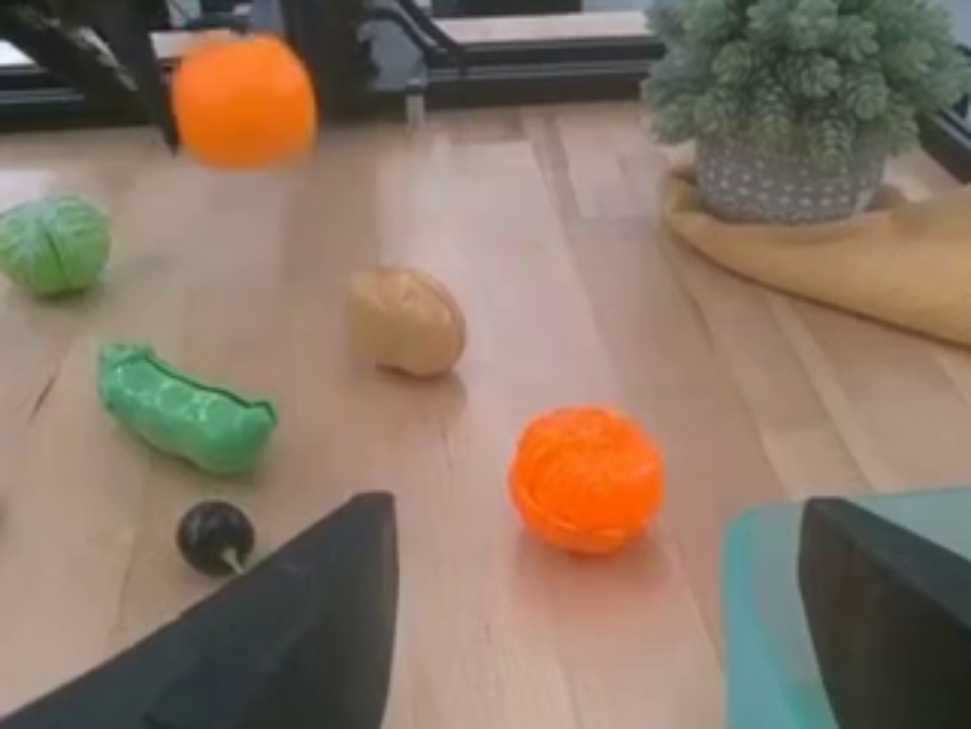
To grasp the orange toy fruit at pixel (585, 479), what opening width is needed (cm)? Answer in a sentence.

A grasp on the orange toy fruit at pixel (585, 479) requires a jaw opening of about 5.0cm.

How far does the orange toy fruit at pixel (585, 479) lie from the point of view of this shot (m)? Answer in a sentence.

Looking through the camera, the orange toy fruit at pixel (585, 479) is about 0.321m away.

